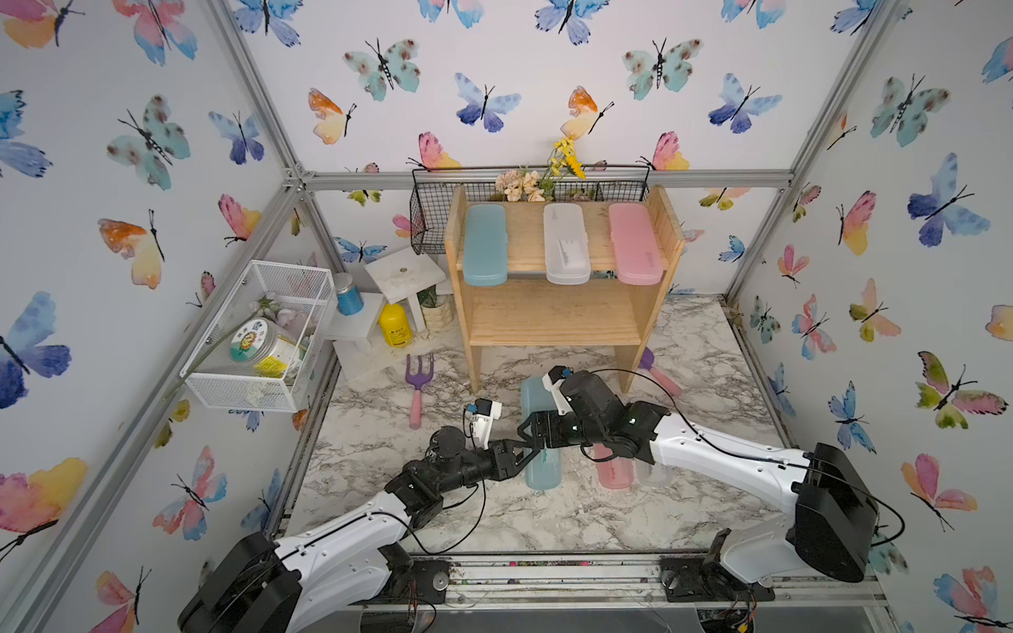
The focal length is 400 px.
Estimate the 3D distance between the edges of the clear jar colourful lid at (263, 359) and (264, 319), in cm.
6.9
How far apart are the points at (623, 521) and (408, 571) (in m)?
0.43
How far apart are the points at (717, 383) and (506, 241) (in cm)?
69.7
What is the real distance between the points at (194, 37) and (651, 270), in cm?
88.4
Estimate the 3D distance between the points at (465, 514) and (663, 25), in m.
1.04
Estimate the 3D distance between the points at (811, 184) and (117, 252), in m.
1.33
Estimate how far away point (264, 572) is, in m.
0.46
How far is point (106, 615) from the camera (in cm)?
53.0
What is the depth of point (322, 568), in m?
0.47
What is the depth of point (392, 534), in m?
0.57
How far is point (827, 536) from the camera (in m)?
0.42
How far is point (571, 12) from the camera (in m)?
0.73
